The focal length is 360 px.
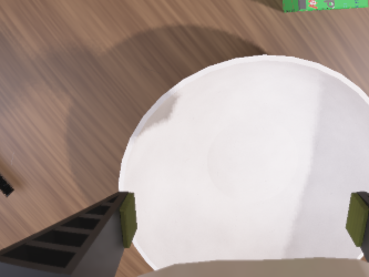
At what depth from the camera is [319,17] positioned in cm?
24.4

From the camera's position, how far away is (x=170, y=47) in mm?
260

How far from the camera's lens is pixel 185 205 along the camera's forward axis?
28.2cm

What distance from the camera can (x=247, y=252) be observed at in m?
0.281

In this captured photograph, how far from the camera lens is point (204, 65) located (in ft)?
0.862

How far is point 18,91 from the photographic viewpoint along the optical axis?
0.281 meters

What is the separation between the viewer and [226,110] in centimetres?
26.5

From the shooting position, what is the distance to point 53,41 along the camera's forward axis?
0.265 metres

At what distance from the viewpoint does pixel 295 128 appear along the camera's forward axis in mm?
267
